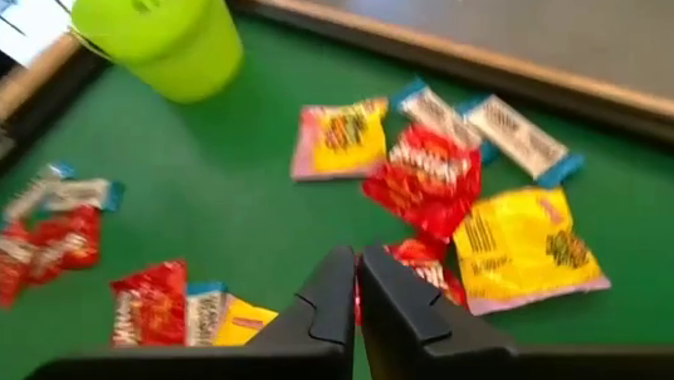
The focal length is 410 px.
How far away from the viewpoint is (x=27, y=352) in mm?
344

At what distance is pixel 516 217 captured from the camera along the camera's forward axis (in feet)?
0.90

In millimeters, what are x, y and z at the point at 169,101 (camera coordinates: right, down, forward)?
(-191, -101, 455)

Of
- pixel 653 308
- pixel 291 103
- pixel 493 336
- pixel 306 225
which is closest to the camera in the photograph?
pixel 493 336

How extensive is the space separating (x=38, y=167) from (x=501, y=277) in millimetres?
510

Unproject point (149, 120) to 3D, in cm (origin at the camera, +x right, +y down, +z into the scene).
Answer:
(-21.2, -7.9, 45.0)

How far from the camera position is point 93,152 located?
45.1cm

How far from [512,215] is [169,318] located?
0.26 metres

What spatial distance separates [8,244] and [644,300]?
0.54m

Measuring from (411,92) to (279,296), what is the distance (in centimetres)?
19.8

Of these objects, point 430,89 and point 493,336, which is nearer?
point 493,336

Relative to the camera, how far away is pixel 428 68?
1.169 ft

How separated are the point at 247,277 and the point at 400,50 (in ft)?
0.78

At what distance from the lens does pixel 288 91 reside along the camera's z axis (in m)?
0.41

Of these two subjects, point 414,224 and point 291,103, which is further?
point 291,103

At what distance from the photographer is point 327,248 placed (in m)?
0.31

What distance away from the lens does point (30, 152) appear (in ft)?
1.60

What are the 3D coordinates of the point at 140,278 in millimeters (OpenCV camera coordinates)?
(-165, 74, 333)

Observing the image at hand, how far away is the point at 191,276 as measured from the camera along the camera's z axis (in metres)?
0.34

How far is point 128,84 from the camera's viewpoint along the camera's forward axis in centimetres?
49.4

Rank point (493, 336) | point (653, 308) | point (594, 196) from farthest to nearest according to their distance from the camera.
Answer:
point (594, 196) → point (653, 308) → point (493, 336)

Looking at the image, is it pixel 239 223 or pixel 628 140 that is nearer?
pixel 628 140

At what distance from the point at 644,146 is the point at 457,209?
0.433ft
